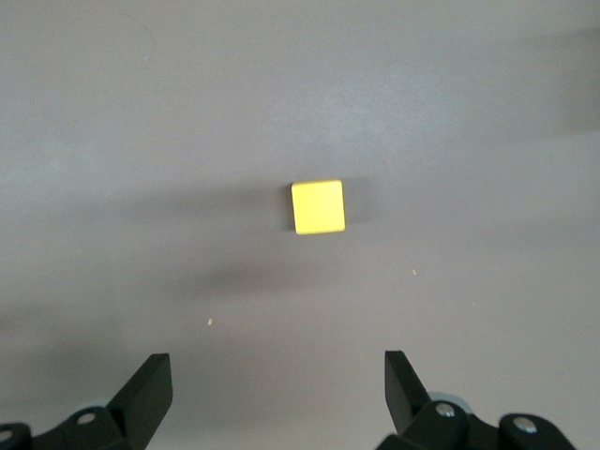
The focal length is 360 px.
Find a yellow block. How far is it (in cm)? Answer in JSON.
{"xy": [317, 201], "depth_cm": 36.1}
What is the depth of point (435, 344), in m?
0.437
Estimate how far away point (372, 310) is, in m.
0.431
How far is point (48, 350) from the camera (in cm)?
44.5
